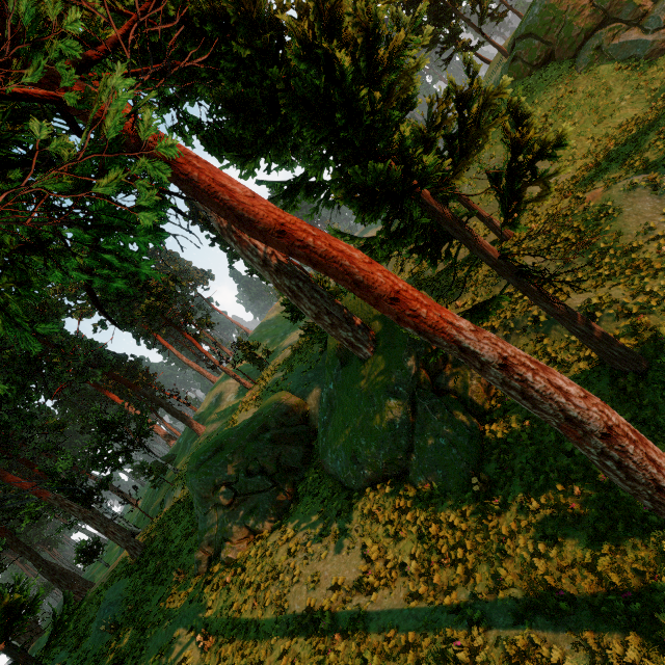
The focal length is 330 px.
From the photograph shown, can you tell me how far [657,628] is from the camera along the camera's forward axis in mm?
6043

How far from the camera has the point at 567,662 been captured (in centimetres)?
622

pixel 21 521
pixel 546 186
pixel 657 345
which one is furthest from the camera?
pixel 21 521

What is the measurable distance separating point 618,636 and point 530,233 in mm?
18166

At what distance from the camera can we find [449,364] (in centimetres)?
1411

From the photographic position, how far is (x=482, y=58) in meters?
39.9

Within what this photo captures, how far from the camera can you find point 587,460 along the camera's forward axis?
29.4 ft

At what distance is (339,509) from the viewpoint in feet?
47.6

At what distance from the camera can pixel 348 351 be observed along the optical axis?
17.7 m

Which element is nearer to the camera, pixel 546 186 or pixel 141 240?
pixel 141 240

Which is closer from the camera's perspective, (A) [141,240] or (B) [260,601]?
(A) [141,240]

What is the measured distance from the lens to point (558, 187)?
73.3ft

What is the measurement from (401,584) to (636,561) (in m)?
6.21

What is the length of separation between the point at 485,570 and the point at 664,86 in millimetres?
30503

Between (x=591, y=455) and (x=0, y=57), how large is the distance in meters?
8.12

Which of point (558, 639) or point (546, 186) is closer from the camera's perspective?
point (558, 639)

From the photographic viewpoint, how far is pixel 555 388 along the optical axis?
15.2ft

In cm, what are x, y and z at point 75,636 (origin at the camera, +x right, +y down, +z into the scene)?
(-1576, 1862, 2038)

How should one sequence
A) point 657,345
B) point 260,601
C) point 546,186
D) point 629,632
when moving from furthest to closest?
point 260,601 > point 657,345 > point 546,186 > point 629,632

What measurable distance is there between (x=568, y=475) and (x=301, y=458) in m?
12.7

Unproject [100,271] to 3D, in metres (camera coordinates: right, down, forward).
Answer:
(-2.27, -0.59, 3.24)

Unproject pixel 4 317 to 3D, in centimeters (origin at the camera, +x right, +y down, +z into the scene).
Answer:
(-363, -17, 369)

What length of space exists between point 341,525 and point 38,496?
22.6 metres
